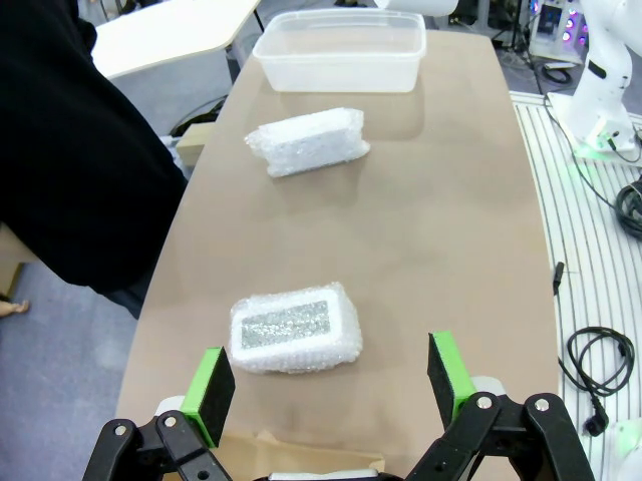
Report the depth value at point <574, 62>. Answer: About 77.8 inches.
distance from camera to point <314, 323>? Answer: About 15.7 inches.
What distance is point <382, 405> from the camera at? Answer: About 15.9 inches.
